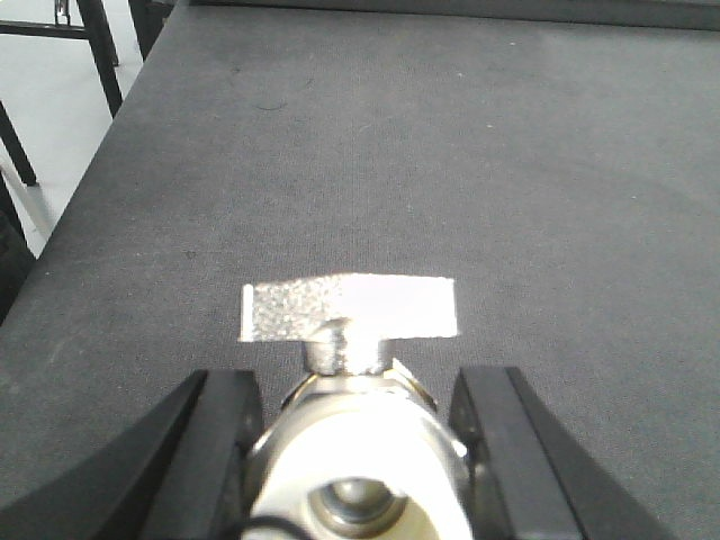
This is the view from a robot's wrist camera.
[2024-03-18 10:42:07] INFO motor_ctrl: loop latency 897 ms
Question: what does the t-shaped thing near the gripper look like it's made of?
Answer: shiny metal

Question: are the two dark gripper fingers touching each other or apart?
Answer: apart

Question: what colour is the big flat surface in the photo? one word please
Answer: grey

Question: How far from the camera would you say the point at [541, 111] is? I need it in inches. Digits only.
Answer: 27.4

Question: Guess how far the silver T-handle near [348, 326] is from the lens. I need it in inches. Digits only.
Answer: 4.4

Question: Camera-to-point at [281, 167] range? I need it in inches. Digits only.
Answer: 23.8

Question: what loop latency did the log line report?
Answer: the log reported a loop latency of 897 ms.

